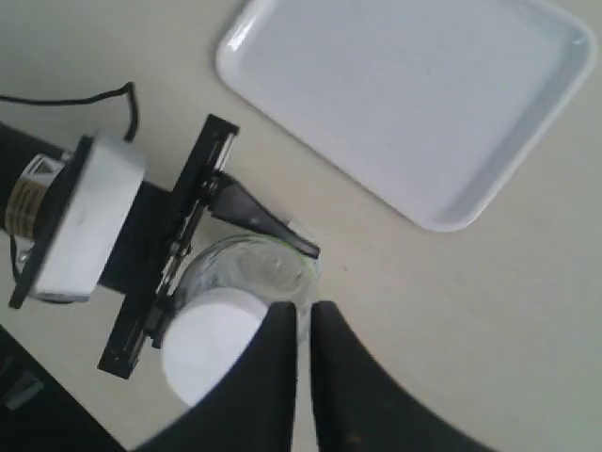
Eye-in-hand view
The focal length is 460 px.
how much distance between gripper fingers and the white tray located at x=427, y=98
[cm] Reply in plain English.
=> Close to 30.5 cm.
